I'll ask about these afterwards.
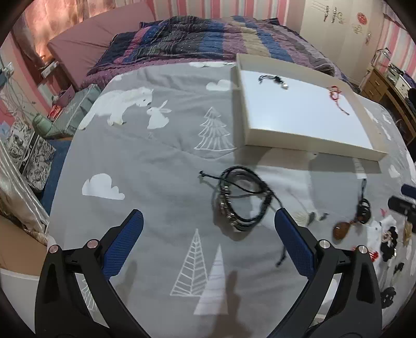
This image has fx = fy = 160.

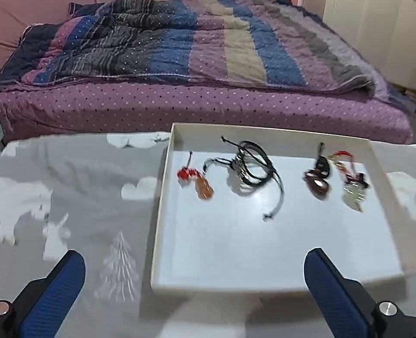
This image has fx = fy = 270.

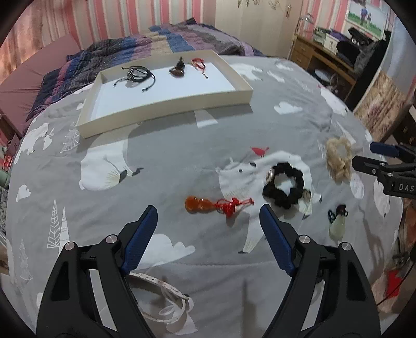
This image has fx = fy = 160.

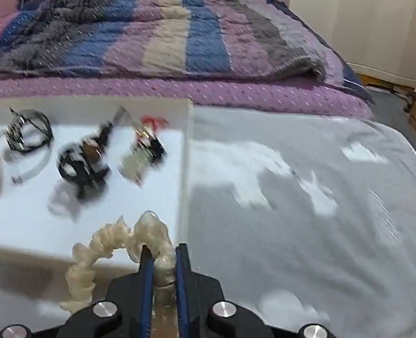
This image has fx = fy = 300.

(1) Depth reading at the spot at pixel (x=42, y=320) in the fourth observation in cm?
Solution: ~19.1 centimetres.
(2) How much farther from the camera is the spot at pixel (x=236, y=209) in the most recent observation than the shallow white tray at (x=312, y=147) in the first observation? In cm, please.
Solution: 10.5 centimetres.
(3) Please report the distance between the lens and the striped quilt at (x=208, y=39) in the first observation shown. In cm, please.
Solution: ~96.8 centimetres.
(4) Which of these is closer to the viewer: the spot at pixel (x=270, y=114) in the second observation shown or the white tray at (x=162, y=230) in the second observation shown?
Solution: The white tray at (x=162, y=230) in the second observation shown.
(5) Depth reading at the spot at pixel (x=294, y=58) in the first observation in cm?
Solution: ~81.3 centimetres.
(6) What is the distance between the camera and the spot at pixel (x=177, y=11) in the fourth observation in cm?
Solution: ~146.3 centimetres.
